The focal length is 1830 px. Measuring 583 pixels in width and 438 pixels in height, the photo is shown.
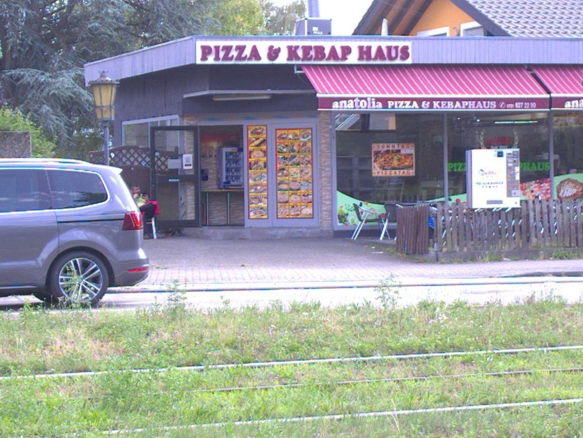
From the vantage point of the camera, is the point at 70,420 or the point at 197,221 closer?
the point at 70,420

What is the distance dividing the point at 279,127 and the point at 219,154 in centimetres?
198

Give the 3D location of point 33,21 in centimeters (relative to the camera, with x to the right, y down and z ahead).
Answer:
(-822, -624, 5844)

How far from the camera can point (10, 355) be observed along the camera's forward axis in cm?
1417

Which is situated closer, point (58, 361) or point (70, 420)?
point (70, 420)

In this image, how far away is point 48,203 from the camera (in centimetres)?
2069

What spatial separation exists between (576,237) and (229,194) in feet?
30.7

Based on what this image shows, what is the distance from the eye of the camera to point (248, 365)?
551 inches

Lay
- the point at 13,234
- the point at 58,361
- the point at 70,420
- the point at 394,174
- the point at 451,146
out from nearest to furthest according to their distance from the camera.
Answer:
1. the point at 70,420
2. the point at 58,361
3. the point at 13,234
4. the point at 394,174
5. the point at 451,146

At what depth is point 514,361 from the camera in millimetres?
14420

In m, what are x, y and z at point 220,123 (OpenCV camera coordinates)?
(-1.48, -1.98, 38.16)

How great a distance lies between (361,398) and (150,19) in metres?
54.0

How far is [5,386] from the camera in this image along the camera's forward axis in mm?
12790

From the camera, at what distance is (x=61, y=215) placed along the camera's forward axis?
20.7m

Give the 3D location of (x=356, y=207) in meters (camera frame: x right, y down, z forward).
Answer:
(1.30, -0.24, 36.78)

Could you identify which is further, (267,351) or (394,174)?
(394,174)

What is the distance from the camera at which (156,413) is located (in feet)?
36.9

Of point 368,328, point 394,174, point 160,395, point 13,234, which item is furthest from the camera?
point 394,174

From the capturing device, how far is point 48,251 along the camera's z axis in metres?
20.6

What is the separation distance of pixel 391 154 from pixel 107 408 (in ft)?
85.2

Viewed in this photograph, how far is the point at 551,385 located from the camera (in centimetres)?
1254

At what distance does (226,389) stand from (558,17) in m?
33.4

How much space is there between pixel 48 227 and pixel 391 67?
16060mm
